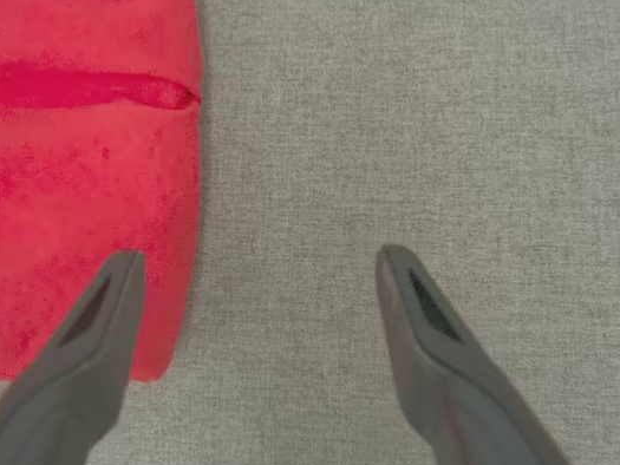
Prompt: Is the surface at <227, 83> nearer to the camera than the surface at <4, 41>, or the other way round?
Response: surface at <4, 41>

Prompt: Depth-wise, which is further back, the surface at <260, 401> or the surface at <118, 270>?
Response: surface at <260, 401>

Prompt: Compute the norm of the vector from the surface at <464, 400> to the surface at <4, 41>. Answer in centimetres. Digits only.
Response: 16.2

Prompt: Give me the direct distance from the surface at <118, 270> to the surface at <260, 401>. Answer in centimetres. Digits only.
Response: 10.3

Prompt: Next, the distance between the surface at <227, 83> and the surface at <367, 45>. Answer in centimetres. Digits only.
Response: 5.2

Prompt: The surface at <286, 84> is how far from the camera (centimetres)? Digits only.
Response: 20.7

Prompt: Check whether the surface at <464, 400> lies at a greater depth than the surface at <367, 45>. Write 1 for yes and 0 for no.
Response: 0

